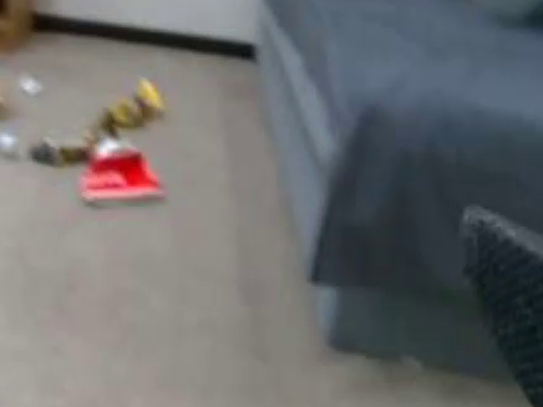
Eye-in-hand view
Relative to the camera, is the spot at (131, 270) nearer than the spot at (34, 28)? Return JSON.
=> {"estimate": true}
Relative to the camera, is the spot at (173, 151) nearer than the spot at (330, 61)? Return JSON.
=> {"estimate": false}
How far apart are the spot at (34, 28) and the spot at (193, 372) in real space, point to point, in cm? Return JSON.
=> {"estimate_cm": 155.6}
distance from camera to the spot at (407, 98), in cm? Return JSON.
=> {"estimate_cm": 72.3}
